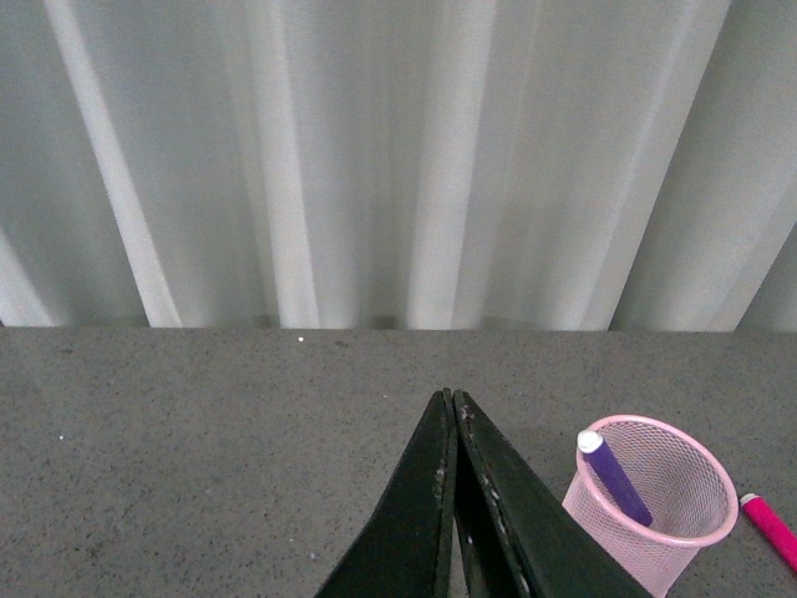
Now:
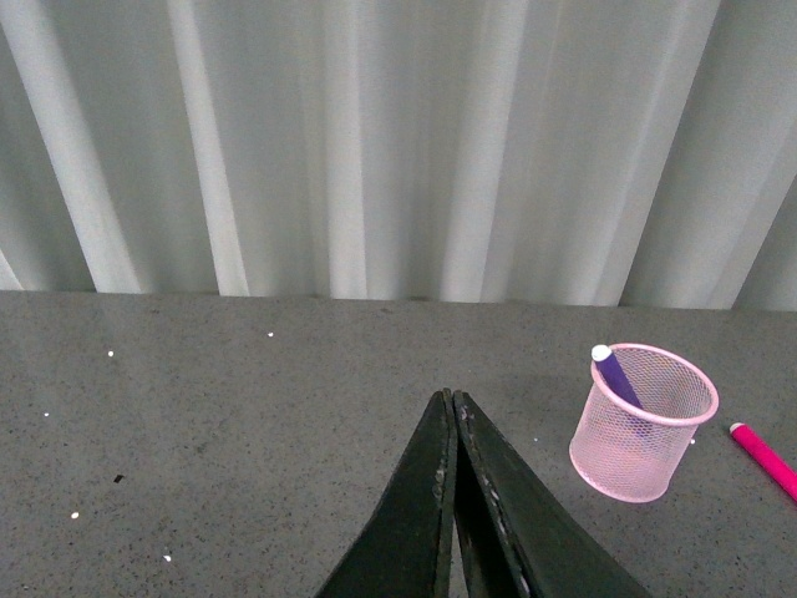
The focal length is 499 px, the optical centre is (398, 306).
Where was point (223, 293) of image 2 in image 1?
[152, 324]
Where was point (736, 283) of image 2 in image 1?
[742, 303]
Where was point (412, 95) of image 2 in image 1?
[362, 92]
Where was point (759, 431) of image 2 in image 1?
[774, 501]
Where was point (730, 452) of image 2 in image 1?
[742, 533]
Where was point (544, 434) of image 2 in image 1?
hidden
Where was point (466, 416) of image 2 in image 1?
on the gripper
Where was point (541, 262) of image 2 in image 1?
[521, 280]
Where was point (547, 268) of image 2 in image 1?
[528, 287]
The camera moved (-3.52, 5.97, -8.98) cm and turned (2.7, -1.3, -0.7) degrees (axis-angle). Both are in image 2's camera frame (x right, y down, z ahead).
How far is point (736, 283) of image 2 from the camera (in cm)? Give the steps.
In image 1: (742, 303)
Lens distortion: small
With the camera's turn undone = (742, 303) rotated by (-2.7, 1.3, 0.7) degrees = (759, 331)
Shift in y = 331 - 283 = 48 px
Pixels from centre = 331 - 306 = 25 px
Depth = (focal length × move down - pixels from centre × move ahead) / shift = (499 × 5.97 - 25 × (-8.98)) / 48 = (2979.03 - (-224.5)) / 48 = 3203.53 / 48 = 66.7 cm
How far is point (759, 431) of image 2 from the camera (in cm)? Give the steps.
In image 1: (774, 501)
Lens distortion: small
With the camera's turn undone = (774, 501) rotated by (-2.7, 1.3, 0.7) degrees = (797, 537)
Shift in y = 537 - 431 = 106 px
Pixels from centre = 537 - 306 = 231 px
Depth = (focal length × move down - pixels from centre × move ahead) / shift = (499 × 5.97 - 231 × (-8.98)) / 106 = (2979.03 - (-2074.38)) / 106 = 5053.41 / 106 = 47.7 cm
